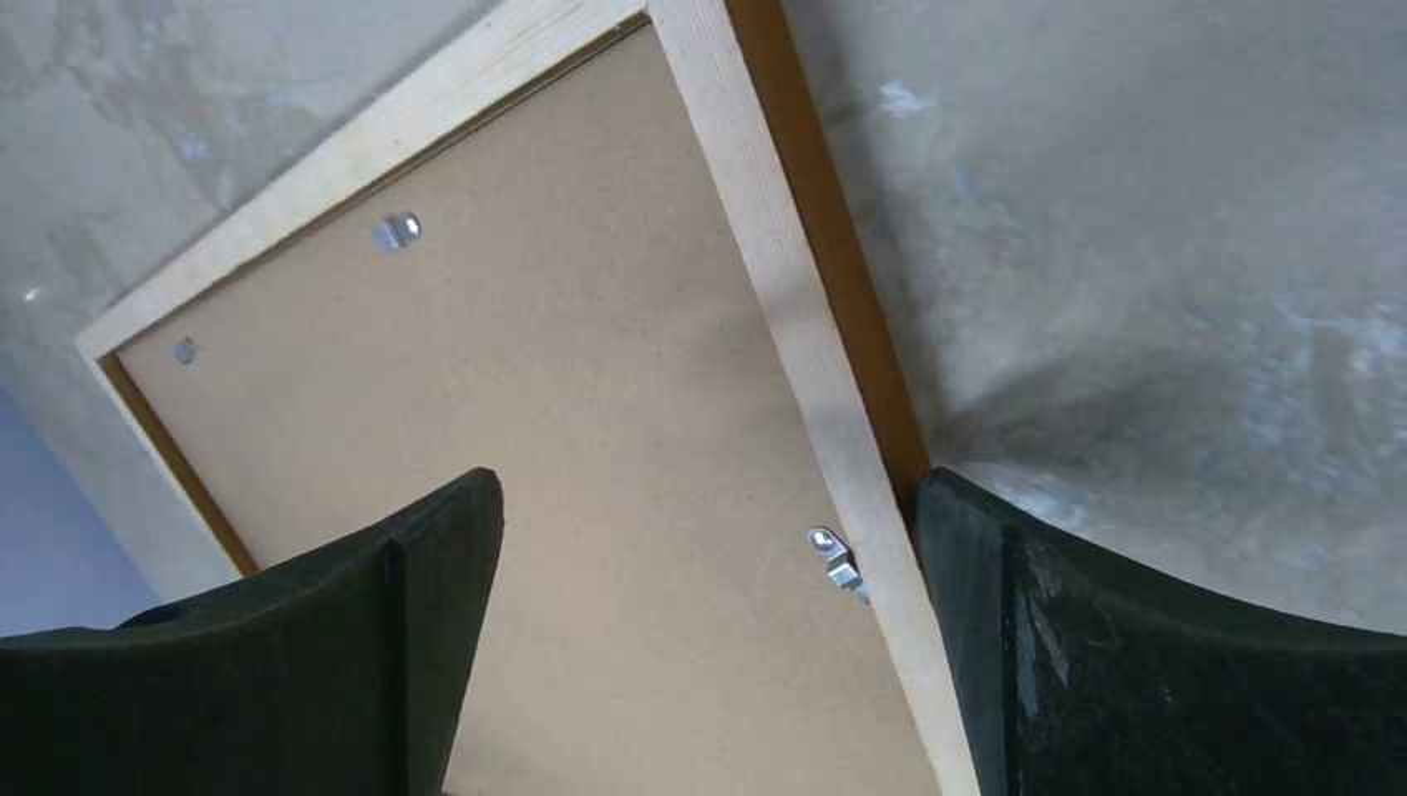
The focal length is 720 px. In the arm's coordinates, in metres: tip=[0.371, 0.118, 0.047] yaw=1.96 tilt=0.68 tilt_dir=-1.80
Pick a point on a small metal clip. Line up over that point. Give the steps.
Small metal clip: pixel (823, 538)
Going straight down, the gripper lands at: (775, 424)
Gap right in the picture ≈ 0.015 m
Gap up in the picture ≈ -0.027 m
Picture right, in the arm's axes = (cos(yaw), sin(yaw)) = (cos(1.96), sin(1.96)) = (-0.379, 0.925)
Picture up, in the arm's axes = (-sin(yaw), cos(yaw)) = (-0.925, -0.379)
Move = gap right * picture right + gap up * picture up = 0.015 * (-0.379, 0.925) + (-0.027) * (-0.925, -0.379) = (0.019, 0.024) m
New position = tip + move = (0.371, 0.118) + (0.019, 0.024) = (0.390, 0.142) m
Distance to move = sqrt(0.019^2 + 0.024^2) = 0.031 m
Lined up to begin with (within 0.02 m)? 0.031 >= 0.02, so no
